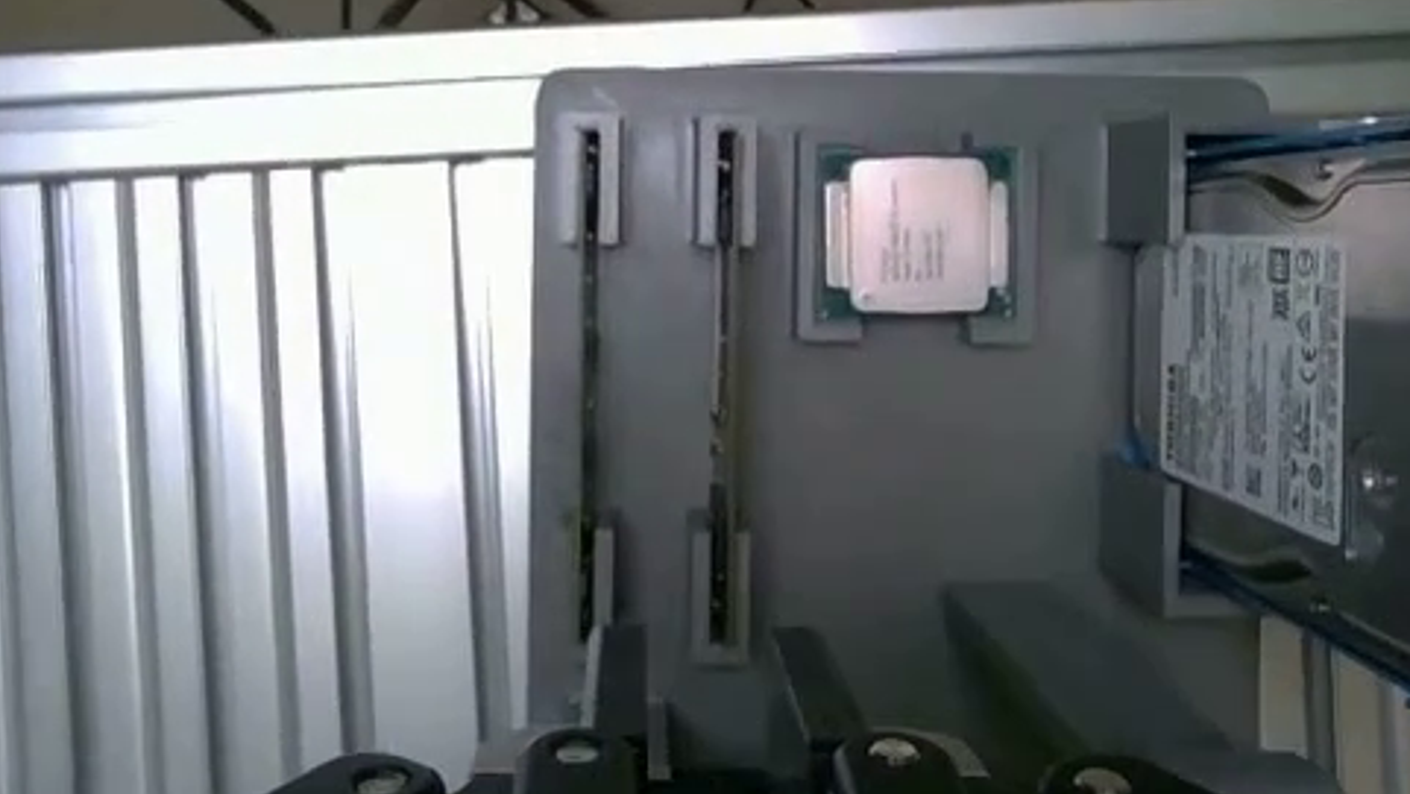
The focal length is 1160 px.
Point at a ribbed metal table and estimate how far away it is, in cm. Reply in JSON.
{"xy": [235, 449], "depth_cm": 33.6}
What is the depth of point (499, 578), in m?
0.34
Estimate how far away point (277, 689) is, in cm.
33.4
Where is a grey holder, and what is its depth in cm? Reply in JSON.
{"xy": [1001, 481], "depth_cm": 32.3}
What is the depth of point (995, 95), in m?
0.32
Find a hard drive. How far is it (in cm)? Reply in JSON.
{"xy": [1320, 394], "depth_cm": 23.2}
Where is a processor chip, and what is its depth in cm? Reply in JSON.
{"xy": [907, 235], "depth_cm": 31.0}
